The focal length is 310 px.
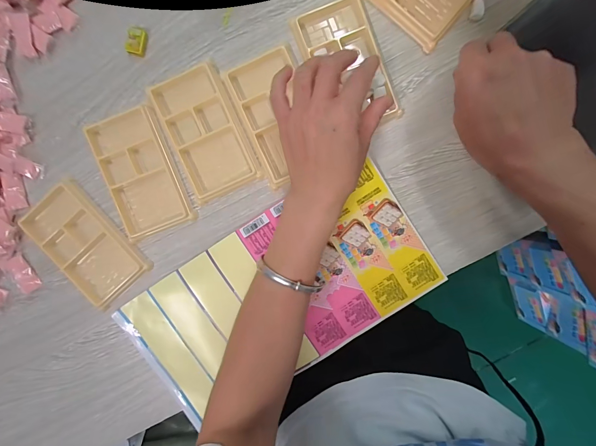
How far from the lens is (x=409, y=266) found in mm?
336

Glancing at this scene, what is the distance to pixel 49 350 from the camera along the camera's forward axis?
14.23 inches

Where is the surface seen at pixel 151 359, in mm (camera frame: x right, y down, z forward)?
(-168, 156, 349)

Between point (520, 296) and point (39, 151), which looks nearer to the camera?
point (39, 151)

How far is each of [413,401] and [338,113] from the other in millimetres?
293

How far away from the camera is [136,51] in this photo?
0.331 metres

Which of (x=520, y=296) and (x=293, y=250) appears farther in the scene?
(x=520, y=296)

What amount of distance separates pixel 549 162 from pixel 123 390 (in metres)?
0.480

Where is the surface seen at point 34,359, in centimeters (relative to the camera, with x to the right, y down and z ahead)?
(-31.5, 16.3, 36.5)

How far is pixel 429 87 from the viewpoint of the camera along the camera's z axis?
32.6 cm

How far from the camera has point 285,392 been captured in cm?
28.4

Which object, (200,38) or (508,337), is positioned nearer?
(200,38)

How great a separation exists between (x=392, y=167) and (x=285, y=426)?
0.319m

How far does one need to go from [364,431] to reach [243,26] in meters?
0.436

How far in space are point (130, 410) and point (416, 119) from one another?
467mm

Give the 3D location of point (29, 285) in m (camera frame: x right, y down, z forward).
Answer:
(-0.313, 0.073, 0.355)

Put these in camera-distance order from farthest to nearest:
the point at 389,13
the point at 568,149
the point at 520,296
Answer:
the point at 520,296 > the point at 389,13 > the point at 568,149

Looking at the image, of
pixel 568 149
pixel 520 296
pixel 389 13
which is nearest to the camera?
pixel 568 149

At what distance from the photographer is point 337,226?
0.333 m

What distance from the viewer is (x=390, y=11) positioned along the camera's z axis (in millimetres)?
317

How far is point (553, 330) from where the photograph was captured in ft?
2.772

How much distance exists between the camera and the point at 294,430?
34.3 centimetres

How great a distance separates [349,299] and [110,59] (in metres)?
0.377
